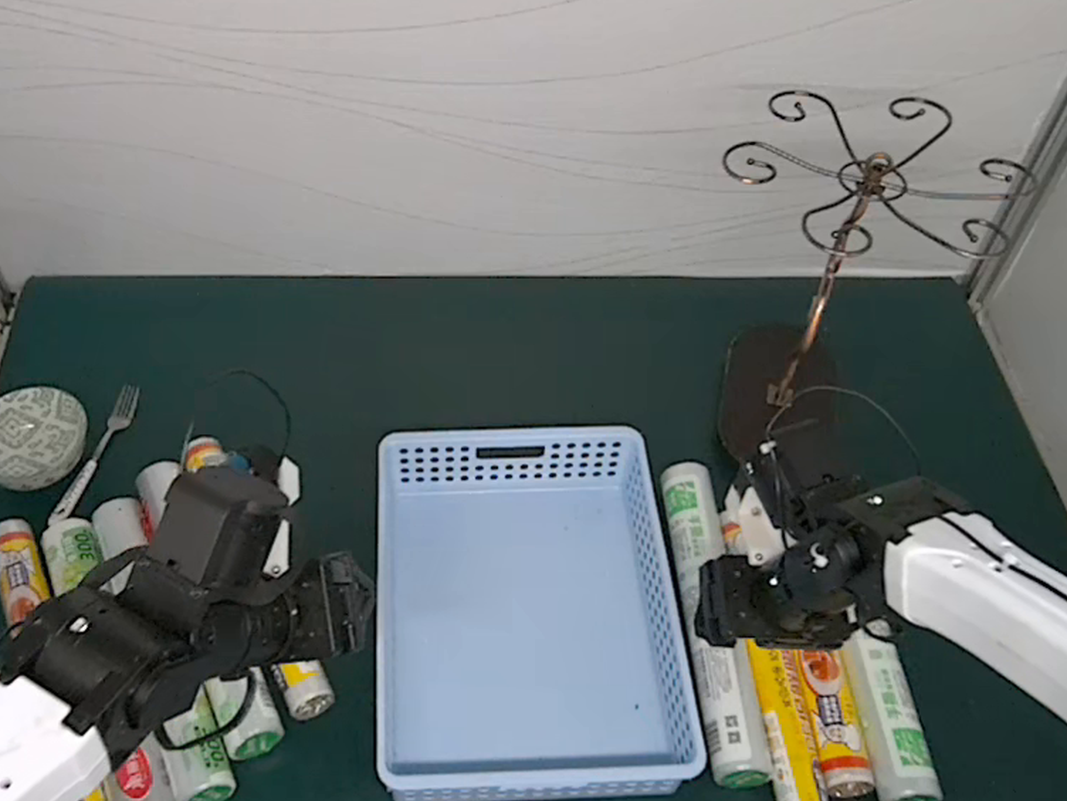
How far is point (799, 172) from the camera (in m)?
0.900
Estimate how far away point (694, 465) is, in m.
1.024
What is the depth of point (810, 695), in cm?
88.8
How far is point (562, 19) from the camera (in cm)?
99.7
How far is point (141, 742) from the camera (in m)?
0.530
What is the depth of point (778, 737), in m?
0.860
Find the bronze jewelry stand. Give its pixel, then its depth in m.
(779, 378), 1.096 m
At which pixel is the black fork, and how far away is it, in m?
(129, 398), 1.114 m
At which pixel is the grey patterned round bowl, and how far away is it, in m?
(19, 439), 1.064 m
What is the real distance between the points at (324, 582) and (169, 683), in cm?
15.5
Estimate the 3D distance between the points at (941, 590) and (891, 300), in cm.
76.4
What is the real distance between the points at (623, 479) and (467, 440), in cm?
16.2
